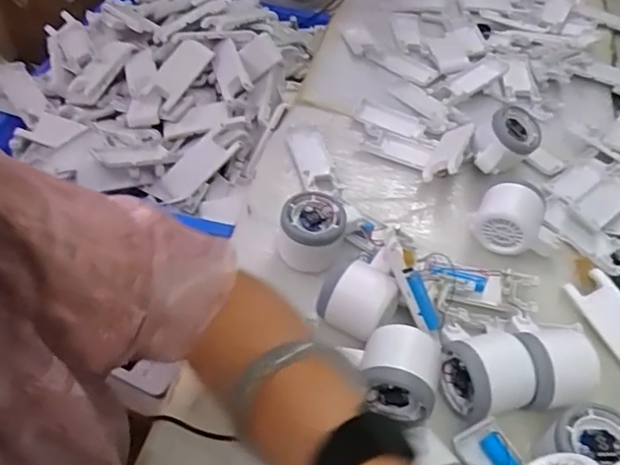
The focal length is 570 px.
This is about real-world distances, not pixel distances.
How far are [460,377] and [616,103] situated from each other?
0.505m

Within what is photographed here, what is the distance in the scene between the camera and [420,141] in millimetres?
643

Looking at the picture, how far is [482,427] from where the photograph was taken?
0.426m

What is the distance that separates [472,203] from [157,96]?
1.262ft

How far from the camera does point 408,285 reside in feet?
1.473

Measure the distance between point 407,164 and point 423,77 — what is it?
0.171 meters

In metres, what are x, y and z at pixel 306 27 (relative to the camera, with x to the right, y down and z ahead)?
(-0.006, -0.337, 0.936)

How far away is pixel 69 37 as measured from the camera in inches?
30.17

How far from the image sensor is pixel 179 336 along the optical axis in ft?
1.100

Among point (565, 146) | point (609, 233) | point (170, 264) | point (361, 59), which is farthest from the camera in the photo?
point (361, 59)

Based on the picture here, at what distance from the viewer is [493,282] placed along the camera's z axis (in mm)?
517

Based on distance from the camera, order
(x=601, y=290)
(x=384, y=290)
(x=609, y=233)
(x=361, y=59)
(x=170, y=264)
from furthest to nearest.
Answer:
(x=361, y=59), (x=609, y=233), (x=601, y=290), (x=384, y=290), (x=170, y=264)

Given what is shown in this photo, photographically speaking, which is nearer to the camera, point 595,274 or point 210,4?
point 595,274

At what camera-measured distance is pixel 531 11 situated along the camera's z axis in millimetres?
860

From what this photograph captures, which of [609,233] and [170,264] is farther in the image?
[609,233]

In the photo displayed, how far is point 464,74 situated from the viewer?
2.413 ft

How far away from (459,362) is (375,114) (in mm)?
341

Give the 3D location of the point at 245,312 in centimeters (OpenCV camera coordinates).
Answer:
(-4.1, 5.1, 36.2)

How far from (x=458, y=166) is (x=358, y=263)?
19.0 centimetres

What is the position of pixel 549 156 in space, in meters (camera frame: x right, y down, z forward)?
(0.271, -0.086, 0.645)

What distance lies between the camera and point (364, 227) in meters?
0.535

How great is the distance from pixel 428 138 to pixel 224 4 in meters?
0.351

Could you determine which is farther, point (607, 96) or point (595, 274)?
point (607, 96)
